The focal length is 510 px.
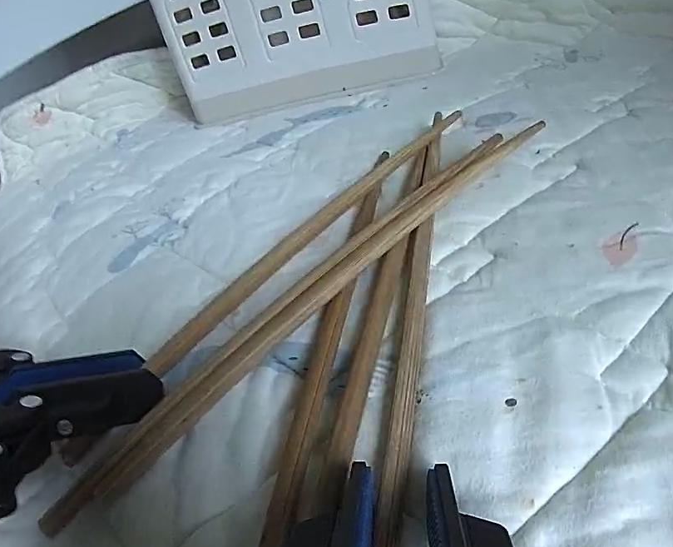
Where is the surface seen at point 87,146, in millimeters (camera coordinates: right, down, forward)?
(-244, -130, 452)

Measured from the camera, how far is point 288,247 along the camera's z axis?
21.1cm

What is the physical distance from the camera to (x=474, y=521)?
8.5 centimetres

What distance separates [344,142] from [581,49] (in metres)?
0.217

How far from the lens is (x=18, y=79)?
47.2 centimetres

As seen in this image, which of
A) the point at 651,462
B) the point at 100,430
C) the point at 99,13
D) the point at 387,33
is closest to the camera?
the point at 651,462

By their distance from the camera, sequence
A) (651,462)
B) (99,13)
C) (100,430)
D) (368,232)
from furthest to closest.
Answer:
(99,13)
(368,232)
(100,430)
(651,462)

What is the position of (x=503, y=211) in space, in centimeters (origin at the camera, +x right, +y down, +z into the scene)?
(6.6, -2.6, 19.9)

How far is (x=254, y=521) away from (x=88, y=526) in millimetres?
61

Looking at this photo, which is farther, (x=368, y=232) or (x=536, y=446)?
(x=368, y=232)

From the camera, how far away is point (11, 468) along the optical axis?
10.8 centimetres

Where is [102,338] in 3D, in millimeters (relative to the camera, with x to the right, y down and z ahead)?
(-102, 25, 205)

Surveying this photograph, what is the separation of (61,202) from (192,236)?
186mm

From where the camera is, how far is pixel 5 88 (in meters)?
0.481

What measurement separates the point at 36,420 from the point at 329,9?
300mm

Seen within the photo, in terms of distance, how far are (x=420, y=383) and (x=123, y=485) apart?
10.0 centimetres

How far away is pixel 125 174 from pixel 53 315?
0.150m

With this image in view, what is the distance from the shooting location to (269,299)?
19.2 centimetres

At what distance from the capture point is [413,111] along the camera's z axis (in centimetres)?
29.7

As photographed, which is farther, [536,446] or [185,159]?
[185,159]

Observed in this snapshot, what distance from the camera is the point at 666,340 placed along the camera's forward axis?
129mm

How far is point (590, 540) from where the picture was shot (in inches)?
3.71

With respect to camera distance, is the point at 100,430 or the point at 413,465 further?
the point at 100,430
